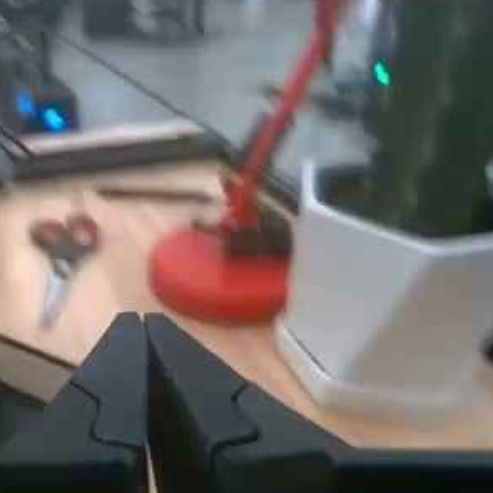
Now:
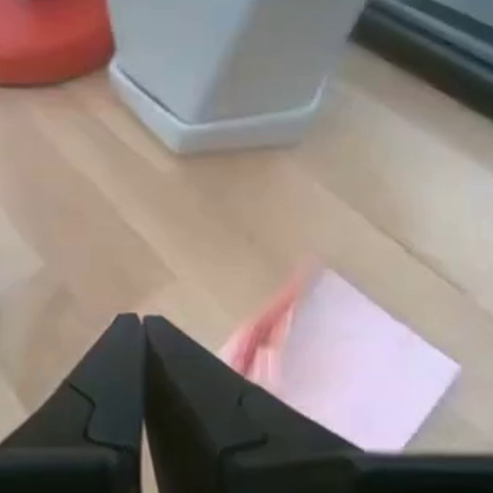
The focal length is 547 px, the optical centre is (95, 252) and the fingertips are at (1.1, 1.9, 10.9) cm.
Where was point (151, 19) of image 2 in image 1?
[323, 296]
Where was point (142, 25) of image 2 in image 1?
[315, 299]
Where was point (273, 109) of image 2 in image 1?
[409, 388]
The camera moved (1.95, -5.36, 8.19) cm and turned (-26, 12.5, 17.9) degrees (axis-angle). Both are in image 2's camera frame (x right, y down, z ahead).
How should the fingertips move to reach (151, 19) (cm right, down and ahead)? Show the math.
Match in image 1: (323, 296)
Lens distortion: small
Corrected for the turn = (323, 296) rotated by (26, -12.5, -17.9) degrees = (170, -12)
Parallax in y = -12 - 19 = -31 px
Pixels from centre = -12 - 252 = -264 px
Depth = (focal length · move down - pixels from centre · move ahead) / parallax = (547 · (-5.36) - (-264) · 8.19) / (-31) = (-2931.92 - (-2162.16)) / (-31) = -769.76 / (-31) = 24.8 cm
Right of the camera = (x - centre x) · depth / focal length = (151 - 95) · 24.8 / 547 = 2.5 cm
Down from the camera = (y - centre y) · depth / focal length = (19 - 252) · 24.8 / 547 = -10.6 cm
From the fingertips = (right, down, depth) - fingertips = (2.5, -10.6, 24.8) - (1.1, 1.9, 10.9) = (1.4, -12.5, 13.9) cm
Between the fingers? no
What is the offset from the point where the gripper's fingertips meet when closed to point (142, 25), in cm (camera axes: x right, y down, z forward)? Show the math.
Match in image 1: (315, 299)
Lens distortion: small
Corrected for the turn = (315, 299) rotated by (26, -12.5, -17.9) degrees = (163, -6)
Parallax in y = -6 - 25 = -31 px
Pixels from centre = -6 - 252 = -258 px
Depth = (focal length · move down - pixels from centre · move ahead) / parallax = (547 · (-5.36) - (-258) · 8.19) / (-31) = (-2931.92 - (-2113.02)) / (-31) = -818.9 / (-31) = 26.4 cm
Right of the camera = (x - centre x) · depth / focal length = (142 - 95) · 26.4 / 547 = 2.3 cm
Down from the camera = (y - centre y) · depth / focal length = (25 - 252) · 26.4 / 547 = -11.0 cm
From the fingertips = (right, down, depth) - fingertips = (2.3, -11.0, 26.4) - (1.1, 1.9, 10.9) = (1.2, -12.9, 15.5) cm
Between the fingers? no
